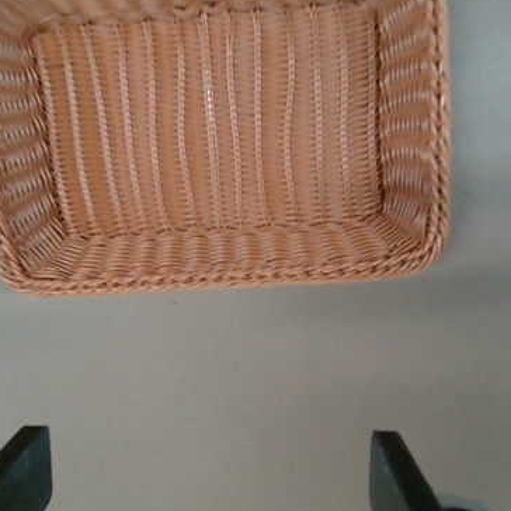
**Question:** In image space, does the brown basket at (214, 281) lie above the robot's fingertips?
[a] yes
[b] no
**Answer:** a

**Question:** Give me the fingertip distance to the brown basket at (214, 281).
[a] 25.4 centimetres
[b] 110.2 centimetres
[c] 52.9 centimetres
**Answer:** a

